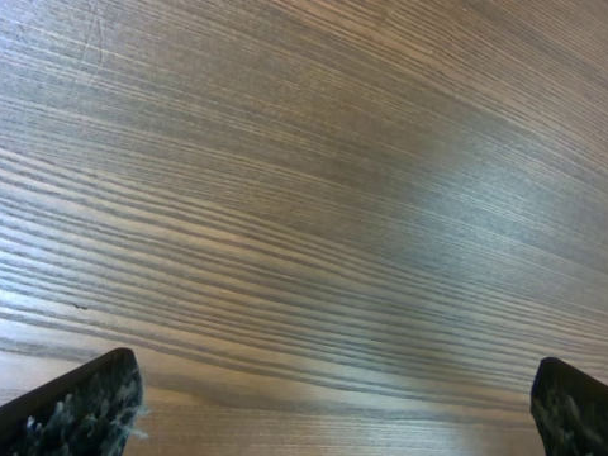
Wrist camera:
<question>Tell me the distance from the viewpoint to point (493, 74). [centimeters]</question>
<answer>Close to 27.0 cm.</answer>
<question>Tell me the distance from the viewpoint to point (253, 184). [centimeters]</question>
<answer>Close to 26.1 cm.</answer>
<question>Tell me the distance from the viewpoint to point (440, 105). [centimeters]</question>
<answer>Close to 26.9 cm.</answer>
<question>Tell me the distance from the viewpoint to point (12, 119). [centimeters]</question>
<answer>Close to 22.3 cm.</answer>
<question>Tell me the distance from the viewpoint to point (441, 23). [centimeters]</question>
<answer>Close to 25.1 cm.</answer>
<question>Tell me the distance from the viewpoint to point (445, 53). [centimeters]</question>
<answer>Close to 25.8 cm.</answer>
